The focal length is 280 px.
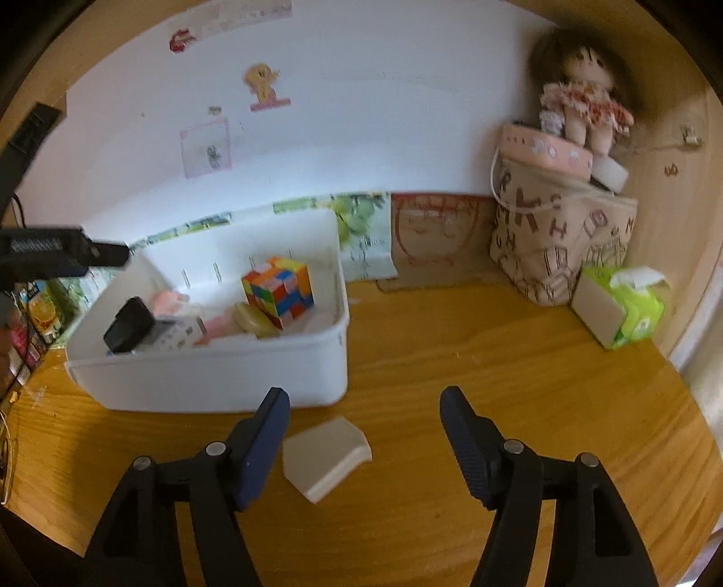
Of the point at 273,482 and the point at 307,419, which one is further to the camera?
the point at 307,419

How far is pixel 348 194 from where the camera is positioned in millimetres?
331

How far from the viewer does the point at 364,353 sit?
0.264 meters

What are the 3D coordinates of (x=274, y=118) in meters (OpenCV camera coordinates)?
(-0.110, -0.240, 0.257)

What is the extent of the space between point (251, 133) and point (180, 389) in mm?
294

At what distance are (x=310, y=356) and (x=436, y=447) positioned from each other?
11.3cm

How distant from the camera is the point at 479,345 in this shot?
26.3 centimetres

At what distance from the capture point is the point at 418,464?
6.98 inches

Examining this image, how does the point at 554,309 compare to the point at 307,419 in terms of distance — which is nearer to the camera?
the point at 307,419

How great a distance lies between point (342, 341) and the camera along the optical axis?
0.177m

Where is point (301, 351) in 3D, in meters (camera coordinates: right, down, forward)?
(-0.039, 0.019, 0.165)

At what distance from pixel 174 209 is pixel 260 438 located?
37.6 cm

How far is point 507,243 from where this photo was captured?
34.2cm

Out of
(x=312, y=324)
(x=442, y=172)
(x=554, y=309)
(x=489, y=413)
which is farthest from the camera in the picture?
(x=442, y=172)

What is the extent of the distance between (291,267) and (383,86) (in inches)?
9.77

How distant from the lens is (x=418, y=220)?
1.207 ft

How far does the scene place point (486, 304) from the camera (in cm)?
31.3
